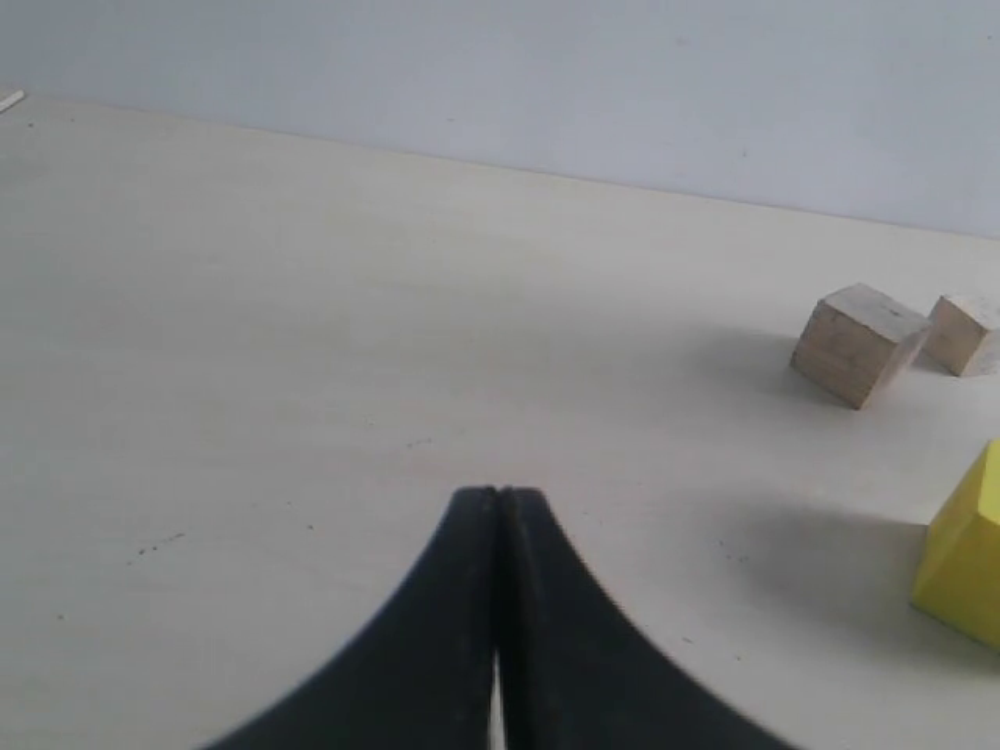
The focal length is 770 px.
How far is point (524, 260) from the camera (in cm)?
54.3
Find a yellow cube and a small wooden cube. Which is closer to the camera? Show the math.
Yellow cube: at (957, 589), depth ≈ 32.9 cm
Small wooden cube: at (860, 339), depth ≈ 44.3 cm
Depths: 32.9 < 44.3
Answer: yellow cube
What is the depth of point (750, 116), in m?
0.640
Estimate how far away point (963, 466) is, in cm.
42.9
